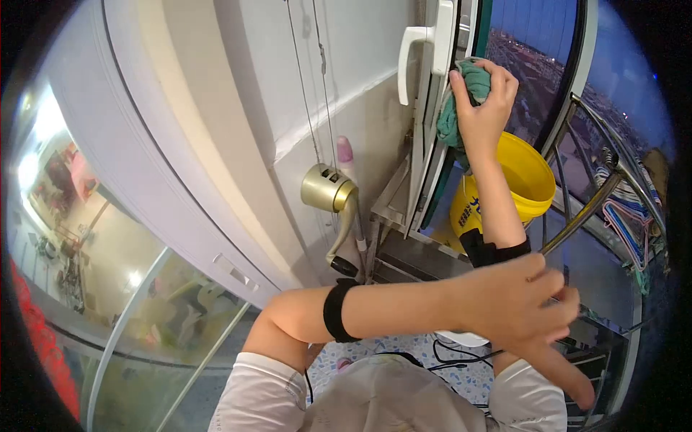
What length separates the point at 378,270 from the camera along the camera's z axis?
1208 millimetres

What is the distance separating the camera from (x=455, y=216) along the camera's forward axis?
58.9cm

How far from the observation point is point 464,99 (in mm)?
218

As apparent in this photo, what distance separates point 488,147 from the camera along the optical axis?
221 millimetres

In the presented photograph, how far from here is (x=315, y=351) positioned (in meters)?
1.229

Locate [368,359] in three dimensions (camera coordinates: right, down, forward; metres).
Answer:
(0.059, 0.369, 0.478)

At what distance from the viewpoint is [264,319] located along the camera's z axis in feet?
0.767

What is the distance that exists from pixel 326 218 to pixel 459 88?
1.304 ft

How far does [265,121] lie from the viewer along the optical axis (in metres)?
0.268

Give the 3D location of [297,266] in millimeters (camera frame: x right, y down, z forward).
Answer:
(-108, 117, 489)

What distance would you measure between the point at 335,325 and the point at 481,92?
31.0 cm

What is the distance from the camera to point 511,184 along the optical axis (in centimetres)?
47.2

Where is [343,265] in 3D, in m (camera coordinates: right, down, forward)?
(-0.003, 0.094, 0.410)

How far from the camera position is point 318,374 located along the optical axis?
114.6cm
